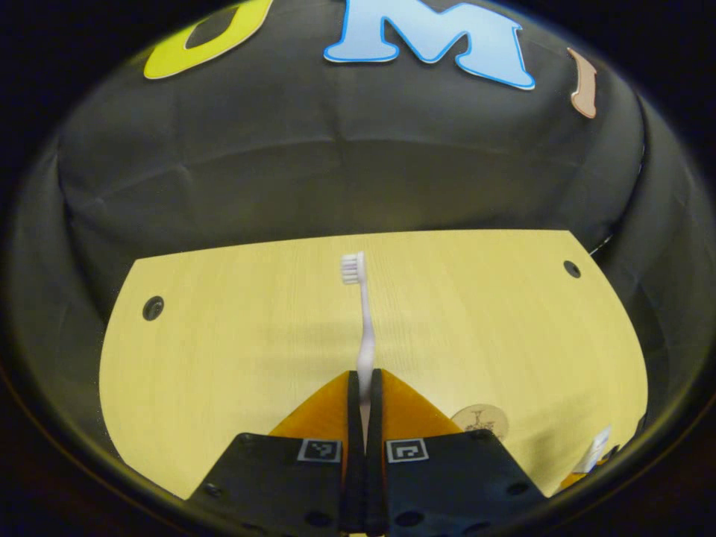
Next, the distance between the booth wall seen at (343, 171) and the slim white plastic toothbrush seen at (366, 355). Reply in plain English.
Best guess: 40.2 cm.
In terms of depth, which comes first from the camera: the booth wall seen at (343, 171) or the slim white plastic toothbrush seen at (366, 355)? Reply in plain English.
The slim white plastic toothbrush is the nearer one.
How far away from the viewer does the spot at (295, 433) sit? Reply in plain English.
About 7.1 cm from the camera.
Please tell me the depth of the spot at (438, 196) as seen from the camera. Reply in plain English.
The depth is 48.5 cm.
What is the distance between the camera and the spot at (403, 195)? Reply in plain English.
The camera is 48.0 cm from the spot at (403, 195).
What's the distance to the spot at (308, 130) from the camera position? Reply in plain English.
Looks like 36.0 cm.
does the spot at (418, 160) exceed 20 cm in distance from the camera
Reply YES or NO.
YES.
